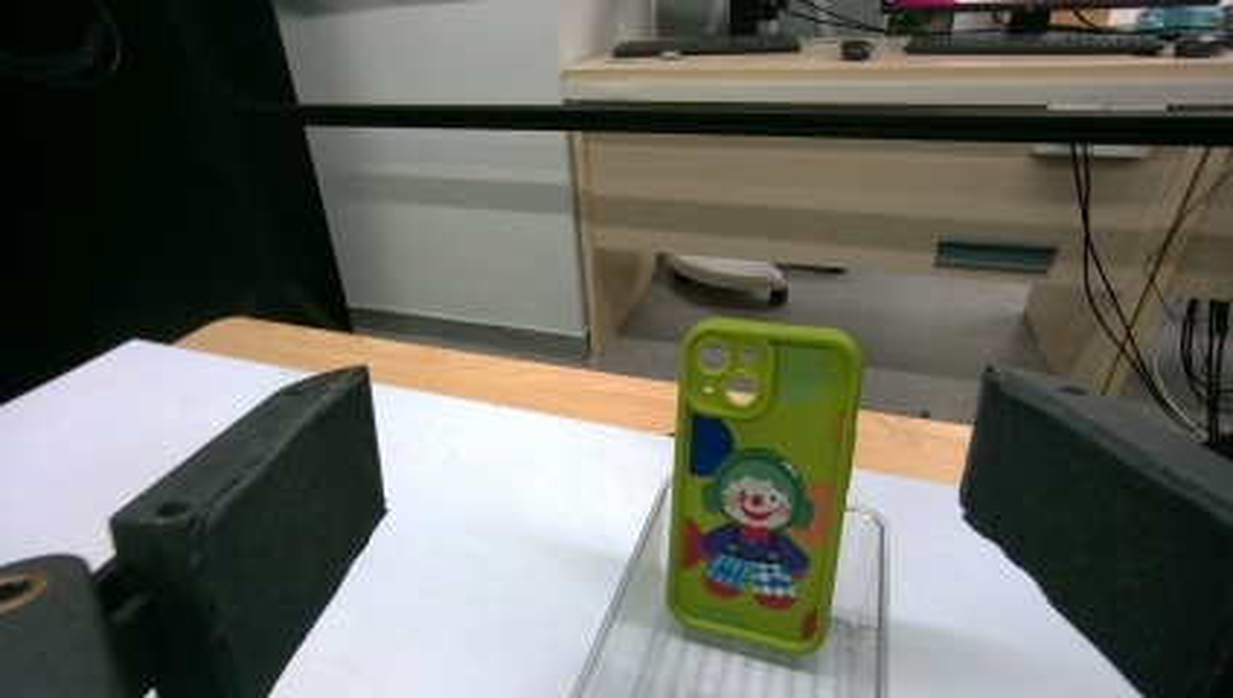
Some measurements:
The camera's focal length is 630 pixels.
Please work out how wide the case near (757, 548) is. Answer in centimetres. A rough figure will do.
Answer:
Roughly 7 cm
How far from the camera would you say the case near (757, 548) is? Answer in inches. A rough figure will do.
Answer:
Roughly 11 in
